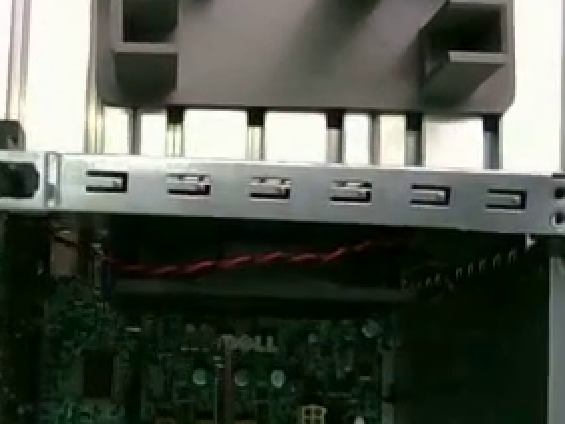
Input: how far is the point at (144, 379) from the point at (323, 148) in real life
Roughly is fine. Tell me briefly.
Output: That's roughly 0.14 m.
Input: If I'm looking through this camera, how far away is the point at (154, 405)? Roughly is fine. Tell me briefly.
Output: About 0.35 m from the camera.
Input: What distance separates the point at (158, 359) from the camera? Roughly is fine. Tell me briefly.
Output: I'd say 0.36 m.
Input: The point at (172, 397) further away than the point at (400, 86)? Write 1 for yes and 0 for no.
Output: 0
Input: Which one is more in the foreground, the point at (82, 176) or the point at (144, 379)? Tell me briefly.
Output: The nearer one is the point at (82, 176).
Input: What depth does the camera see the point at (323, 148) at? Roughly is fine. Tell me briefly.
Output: Somewhere near 0.40 m.
